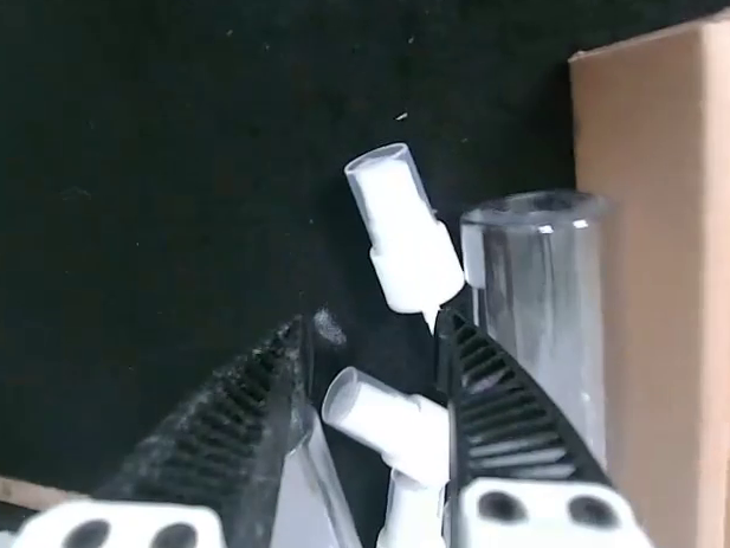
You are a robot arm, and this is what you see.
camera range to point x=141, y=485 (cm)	8.3
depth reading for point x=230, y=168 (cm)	15.0
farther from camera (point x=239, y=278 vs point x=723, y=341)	point x=239, y=278
